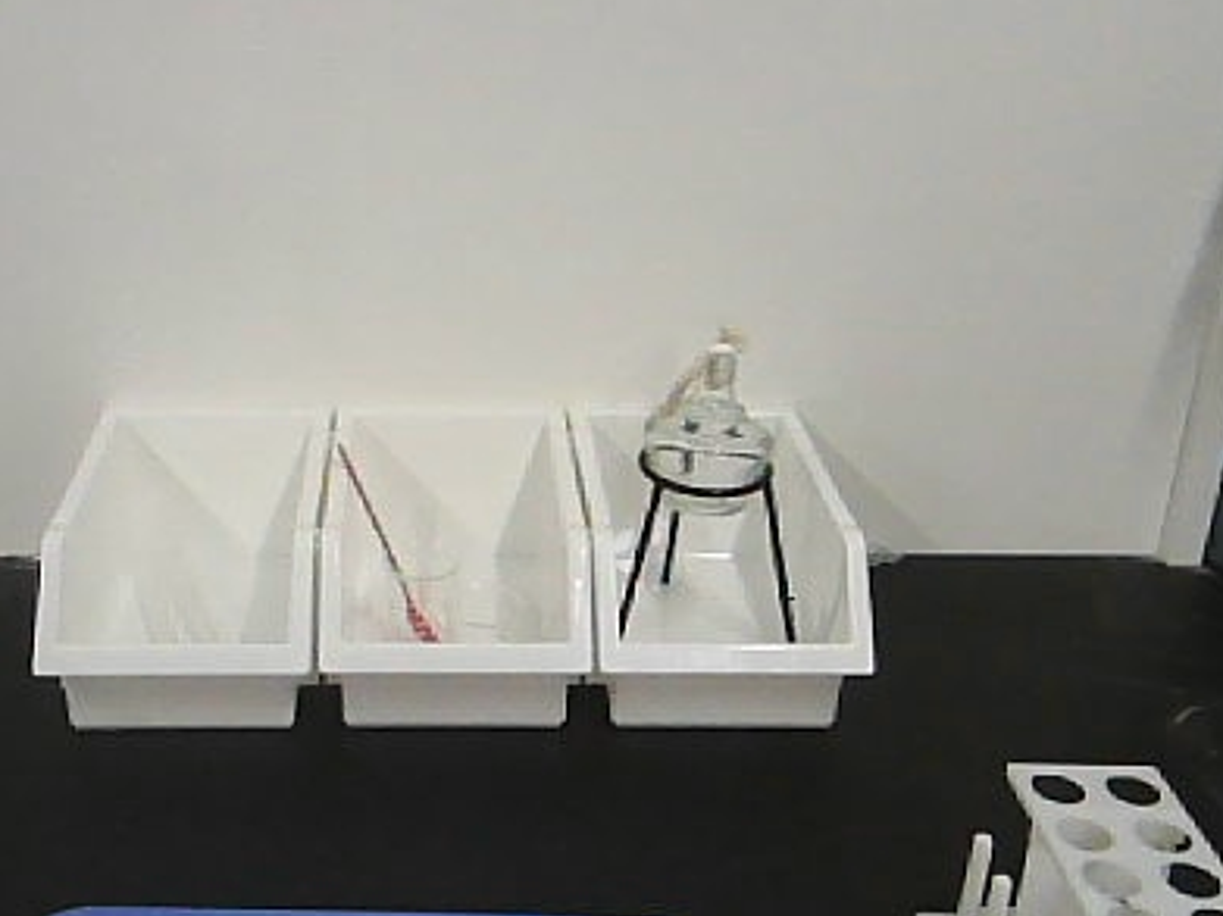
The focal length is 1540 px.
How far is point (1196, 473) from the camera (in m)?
1.058
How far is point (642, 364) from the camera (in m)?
1.032
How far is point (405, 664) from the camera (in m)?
0.865
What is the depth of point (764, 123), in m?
0.967
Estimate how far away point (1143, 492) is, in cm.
107.8
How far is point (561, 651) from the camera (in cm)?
85.8
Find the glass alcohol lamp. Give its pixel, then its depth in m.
(708, 473), 0.948 m
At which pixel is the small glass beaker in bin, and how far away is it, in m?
(423, 604), 0.992 m
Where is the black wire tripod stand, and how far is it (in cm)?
(658, 489), 104.1 cm
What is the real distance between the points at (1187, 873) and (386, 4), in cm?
64.1
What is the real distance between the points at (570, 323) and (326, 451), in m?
0.182
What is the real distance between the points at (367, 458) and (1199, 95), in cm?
57.7
